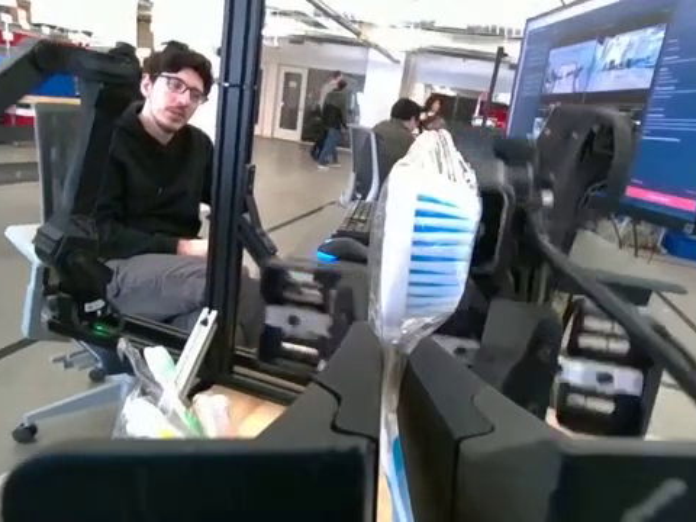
For the wrapped brush located at <421, 238>, give the up-or-down offset from the gripper's boresight in the wrist image. Roughly is fine.
up by 0.03 meters
Depth reading at the wrapped brush located at <421, 238>? Roughly is fine.
around 0.09 meters
